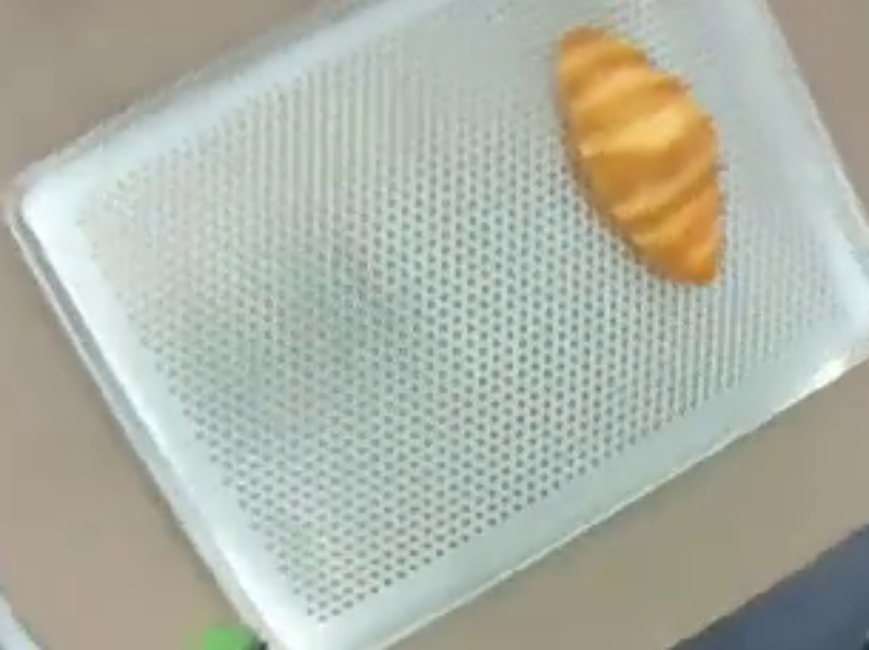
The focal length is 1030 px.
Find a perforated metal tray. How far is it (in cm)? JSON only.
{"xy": [340, 286], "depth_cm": 51.9}
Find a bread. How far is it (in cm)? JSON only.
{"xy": [636, 129], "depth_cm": 49.6}
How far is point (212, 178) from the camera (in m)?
0.50
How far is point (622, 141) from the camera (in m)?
0.50
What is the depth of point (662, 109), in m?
0.50
